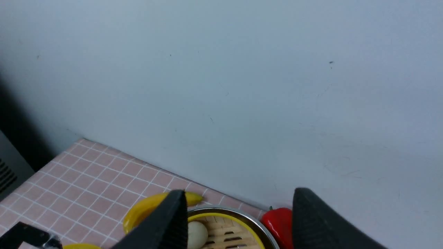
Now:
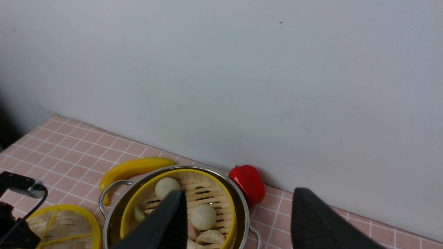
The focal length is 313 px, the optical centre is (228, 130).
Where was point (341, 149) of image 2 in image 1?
[398, 202]
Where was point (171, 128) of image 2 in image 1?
[198, 161]
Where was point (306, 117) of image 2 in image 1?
[356, 164]
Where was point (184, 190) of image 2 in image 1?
[212, 235]
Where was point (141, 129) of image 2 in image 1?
[167, 158]
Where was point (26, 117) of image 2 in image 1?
[55, 138]
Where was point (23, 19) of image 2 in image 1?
[44, 47]
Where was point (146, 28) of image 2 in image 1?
[169, 61]
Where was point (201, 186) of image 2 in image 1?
[231, 232]
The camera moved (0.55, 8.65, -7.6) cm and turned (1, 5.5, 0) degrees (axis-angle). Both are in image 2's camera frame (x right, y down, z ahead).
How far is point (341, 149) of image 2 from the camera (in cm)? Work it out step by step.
Match in image 1: (398, 202)
Lens distortion: small
Corrected for the turn = (398, 202) rotated by (-1, -5.5, 0) degrees = (362, 204)
Parallax in y = 204 - 149 = 55 px
Pixels from centre = 204 - 130 = 74 px
Depth = (focal length * move down - pixels from centre * move ahead) / parallax = (313 * 8.65 - 74 * (-7.6)) / 55 = (2707.45 - (-562.4)) / 55 = 3269.85 / 55 = 59.5 cm
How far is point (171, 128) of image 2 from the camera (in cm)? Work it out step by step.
Match in image 1: (198, 161)
Lens distortion: small
Corrected for the turn = (198, 161) rotated by (-1, -5.5, 0) degrees = (167, 167)
Parallax in y = 167 - 128 = 39 px
Pixels from centre = 167 - 130 = 37 px
Depth = (focal length * move down - pixels from centre * move ahead) / parallax = (313 * 8.65 - 37 * (-7.6)) / 39 = (2707.45 - (-281.2)) / 39 = 2988.65 / 39 = 76.6 cm
